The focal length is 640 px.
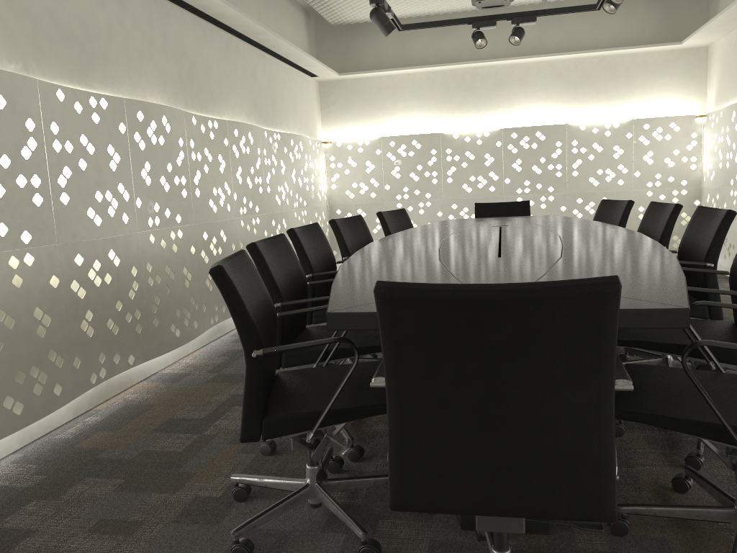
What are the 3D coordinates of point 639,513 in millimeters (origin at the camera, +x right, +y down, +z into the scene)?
(689, 601, 1622)

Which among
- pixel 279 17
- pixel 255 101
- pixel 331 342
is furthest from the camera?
pixel 279 17

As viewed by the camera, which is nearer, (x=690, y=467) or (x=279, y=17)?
(x=690, y=467)

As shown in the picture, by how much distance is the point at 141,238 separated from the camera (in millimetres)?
3204

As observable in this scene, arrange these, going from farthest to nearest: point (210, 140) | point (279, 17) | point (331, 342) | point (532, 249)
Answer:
point (279, 17) → point (210, 140) → point (532, 249) → point (331, 342)

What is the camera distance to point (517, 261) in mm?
2083

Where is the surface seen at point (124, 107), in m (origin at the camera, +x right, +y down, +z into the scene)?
(-1.18, -0.81, 3.08)

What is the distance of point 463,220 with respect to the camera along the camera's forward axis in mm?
4381

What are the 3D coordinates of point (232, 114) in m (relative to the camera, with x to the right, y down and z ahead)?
(-0.95, -1.13, 4.46)

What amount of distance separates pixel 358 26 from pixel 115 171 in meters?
4.14

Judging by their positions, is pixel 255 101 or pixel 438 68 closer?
pixel 255 101

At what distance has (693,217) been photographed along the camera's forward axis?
2905mm

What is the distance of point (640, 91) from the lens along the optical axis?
6.00m

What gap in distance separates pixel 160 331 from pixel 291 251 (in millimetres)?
1185

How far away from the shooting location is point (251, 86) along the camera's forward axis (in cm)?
482

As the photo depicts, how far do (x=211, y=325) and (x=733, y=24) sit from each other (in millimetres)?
4549

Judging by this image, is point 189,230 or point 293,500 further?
point 189,230

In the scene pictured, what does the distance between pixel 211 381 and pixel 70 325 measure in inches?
30.1

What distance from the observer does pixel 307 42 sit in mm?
6264

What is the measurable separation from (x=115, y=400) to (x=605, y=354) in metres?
2.49

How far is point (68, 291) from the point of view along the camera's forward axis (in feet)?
8.71

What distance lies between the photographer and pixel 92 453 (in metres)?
2.36

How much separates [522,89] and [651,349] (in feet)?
15.4
